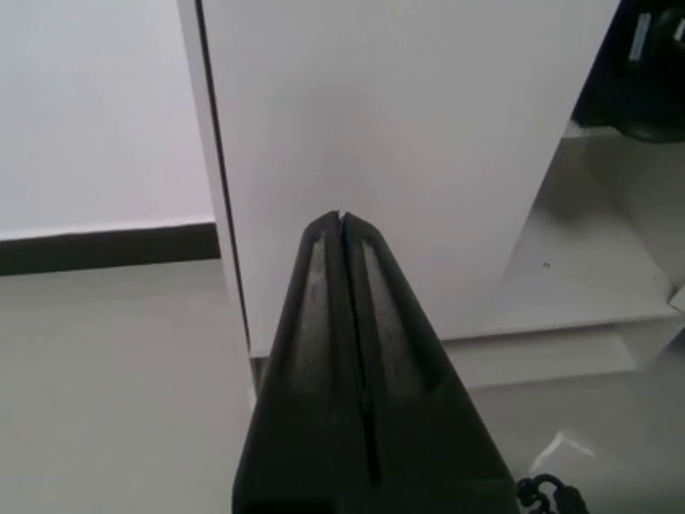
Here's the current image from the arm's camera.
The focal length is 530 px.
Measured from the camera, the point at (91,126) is 25 inches away.
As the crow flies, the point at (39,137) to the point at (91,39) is 6 inches.
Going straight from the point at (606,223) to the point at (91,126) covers 27 inches.
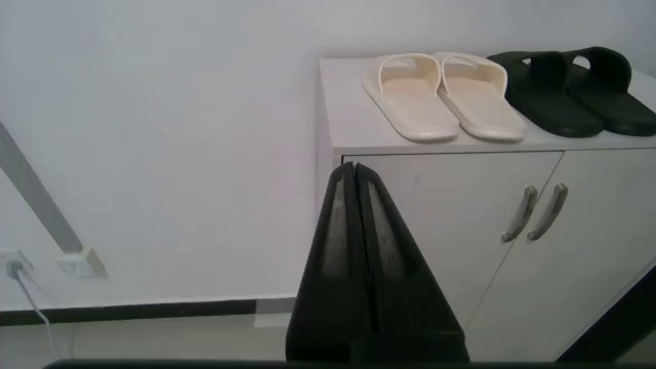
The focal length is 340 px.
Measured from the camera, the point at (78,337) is 39 inches away.
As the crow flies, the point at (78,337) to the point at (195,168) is 28 inches.
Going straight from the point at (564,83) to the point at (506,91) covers 3 inches.
